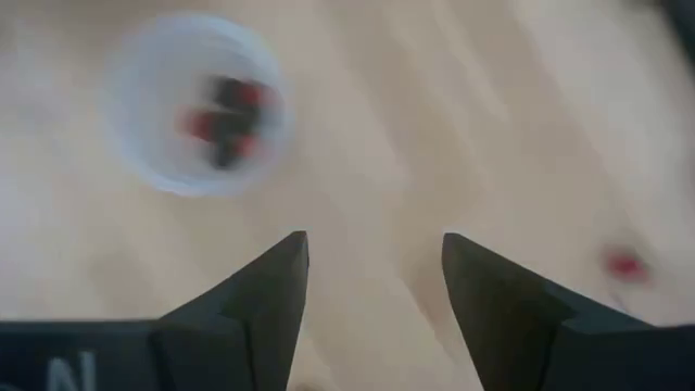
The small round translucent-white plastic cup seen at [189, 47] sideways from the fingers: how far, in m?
Left by 0.113 metres.
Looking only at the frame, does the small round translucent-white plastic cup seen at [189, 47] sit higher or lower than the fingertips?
Higher.
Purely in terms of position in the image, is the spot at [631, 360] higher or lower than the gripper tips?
Lower.
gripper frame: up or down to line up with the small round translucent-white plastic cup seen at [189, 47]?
Up.
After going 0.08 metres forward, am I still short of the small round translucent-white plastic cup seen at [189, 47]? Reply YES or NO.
YES.
